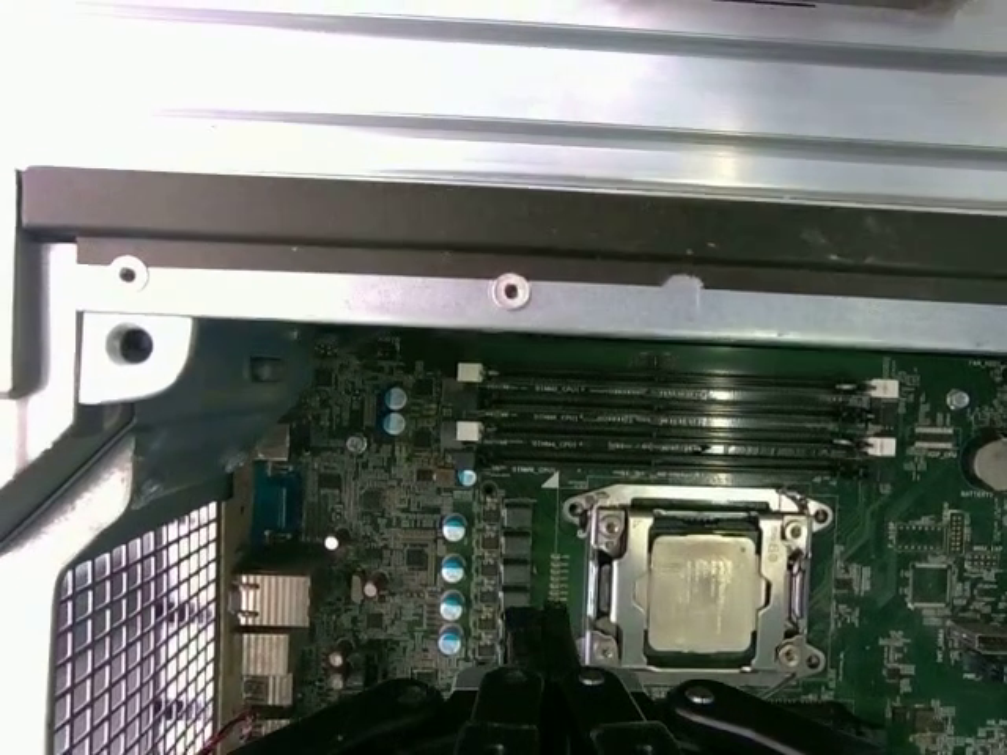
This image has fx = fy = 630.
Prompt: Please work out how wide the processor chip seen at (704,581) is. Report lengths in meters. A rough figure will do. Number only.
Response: 0.05

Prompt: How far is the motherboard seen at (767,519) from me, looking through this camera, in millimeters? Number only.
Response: 228

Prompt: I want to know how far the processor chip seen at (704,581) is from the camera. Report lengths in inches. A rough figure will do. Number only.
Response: 9

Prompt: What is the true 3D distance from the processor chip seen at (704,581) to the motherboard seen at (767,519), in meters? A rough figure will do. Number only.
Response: 0.03

